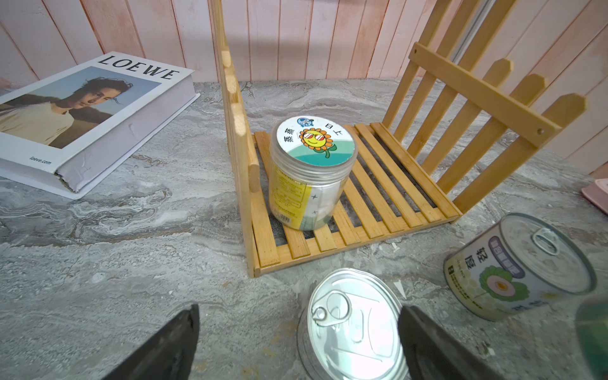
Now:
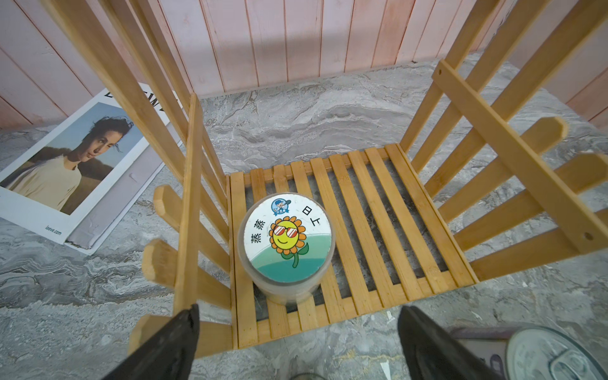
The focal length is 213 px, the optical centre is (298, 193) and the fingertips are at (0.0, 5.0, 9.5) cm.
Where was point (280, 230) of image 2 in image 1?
[309, 136]
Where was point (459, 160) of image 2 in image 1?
[435, 116]
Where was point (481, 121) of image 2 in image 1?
[452, 77]
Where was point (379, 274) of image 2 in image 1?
[383, 209]
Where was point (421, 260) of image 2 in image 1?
[416, 199]
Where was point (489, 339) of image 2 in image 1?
[484, 232]
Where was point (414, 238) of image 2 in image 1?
[406, 185]
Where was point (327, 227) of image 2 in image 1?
[349, 136]
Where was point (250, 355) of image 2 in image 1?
[269, 283]
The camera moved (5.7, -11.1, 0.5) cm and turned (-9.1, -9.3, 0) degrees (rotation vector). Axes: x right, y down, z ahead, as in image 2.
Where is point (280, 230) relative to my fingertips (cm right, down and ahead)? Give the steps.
Match in image 1: (309, 136)
Lens distortion: small
With the camera's turn undone = (309, 136) rotated by (9.1, 9.3, 0) degrees = (346, 96)
Shift in y = 96 - 230 = -134 px
Pixels from centre = 96 - 193 = -97 px
Depth = (focal length * move down - pixels from centre * move ahead) / shift = (213 * (-11.1) - (-97) * 0.5) / (-134) = (-2364.3 - (-48.5)) / (-134) = -2315.8 / (-134) = 17.3 cm
Right of the camera ~ -1.5 cm
Down from the camera ~ 2.8 cm
Offset = (right, down, depth) - fingertips = (-1.5, 2.8, 17.3) - (0.0, 5.0, 9.5) = (-1.5, -2.2, 7.8) cm
Between the fingers? no
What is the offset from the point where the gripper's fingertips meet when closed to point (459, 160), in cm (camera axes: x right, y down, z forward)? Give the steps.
Match in image 1: (435, 116)
Lens distortion: small
With the camera's turn undone = (435, 116) rotated by (9.1, 9.3, 0) degrees = (505, 61)
Shift in y = 61 - 160 = -99 px
Pixels from centre = 61 - 193 = -132 px
Depth = (focal length * move down - pixels from centre * move ahead) / shift = (213 * (-11.1) - (-132) * 0.5) / (-99) = (-2364.3 - (-66)) / (-99) = -2298.3 / (-99) = 23.2 cm
Right of the camera ~ 17.5 cm
Down from the camera ~ -3.4 cm
Offset = (right, down, depth) - fingertips = (17.5, -3.4, 23.2) - (0.0, 5.0, 9.5) = (17.5, -8.4, 13.7) cm
Between the fingers? no
